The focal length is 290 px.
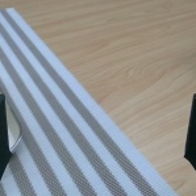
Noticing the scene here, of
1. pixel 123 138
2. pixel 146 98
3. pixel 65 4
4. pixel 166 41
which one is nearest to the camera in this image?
pixel 123 138

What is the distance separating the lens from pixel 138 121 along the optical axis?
0.31 meters

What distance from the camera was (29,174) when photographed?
250 millimetres

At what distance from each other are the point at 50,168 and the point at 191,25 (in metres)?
0.35

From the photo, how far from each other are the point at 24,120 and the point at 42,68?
95 millimetres

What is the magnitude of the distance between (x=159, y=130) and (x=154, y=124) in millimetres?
10

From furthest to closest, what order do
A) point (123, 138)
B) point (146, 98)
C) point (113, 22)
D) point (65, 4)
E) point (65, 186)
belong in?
point (65, 4) > point (113, 22) > point (146, 98) > point (123, 138) > point (65, 186)

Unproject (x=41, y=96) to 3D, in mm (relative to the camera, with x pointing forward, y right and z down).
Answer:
(332, -67, -1)

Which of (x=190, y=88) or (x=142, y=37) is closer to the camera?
(x=190, y=88)

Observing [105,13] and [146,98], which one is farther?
[105,13]

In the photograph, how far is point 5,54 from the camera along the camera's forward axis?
1.306ft

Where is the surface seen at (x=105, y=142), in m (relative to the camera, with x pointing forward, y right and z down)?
(0.283, 0.007, 0.045)

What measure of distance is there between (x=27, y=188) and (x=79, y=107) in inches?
4.46

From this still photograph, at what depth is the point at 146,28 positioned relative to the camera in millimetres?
469

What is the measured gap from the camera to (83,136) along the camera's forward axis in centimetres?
28.8

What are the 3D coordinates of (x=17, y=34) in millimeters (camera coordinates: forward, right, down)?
(439, -125, -98)

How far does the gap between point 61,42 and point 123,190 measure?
254mm

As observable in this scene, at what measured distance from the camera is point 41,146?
0.902 feet

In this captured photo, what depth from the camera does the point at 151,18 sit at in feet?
1.62

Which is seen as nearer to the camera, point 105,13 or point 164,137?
point 164,137

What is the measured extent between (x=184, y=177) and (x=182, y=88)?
12.9 centimetres

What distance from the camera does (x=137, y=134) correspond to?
29.4cm

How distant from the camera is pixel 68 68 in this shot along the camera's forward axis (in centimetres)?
37.6
